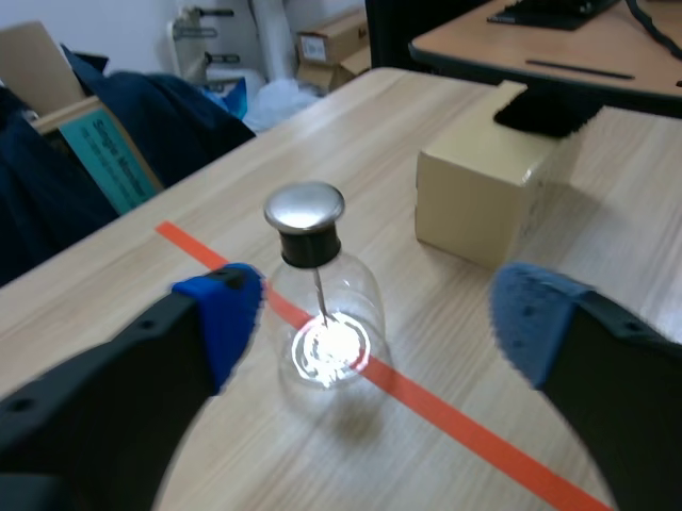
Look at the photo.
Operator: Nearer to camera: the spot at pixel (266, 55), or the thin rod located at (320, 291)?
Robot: the thin rod located at (320, 291)
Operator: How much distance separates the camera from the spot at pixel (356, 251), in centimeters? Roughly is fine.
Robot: 44 cm
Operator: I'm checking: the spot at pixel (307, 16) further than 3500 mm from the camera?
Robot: no
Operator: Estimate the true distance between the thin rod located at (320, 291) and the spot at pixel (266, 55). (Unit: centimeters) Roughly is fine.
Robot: 249 cm
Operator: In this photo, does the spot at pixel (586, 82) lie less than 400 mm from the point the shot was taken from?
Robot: no
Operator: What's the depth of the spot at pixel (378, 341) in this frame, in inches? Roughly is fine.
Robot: 13 in
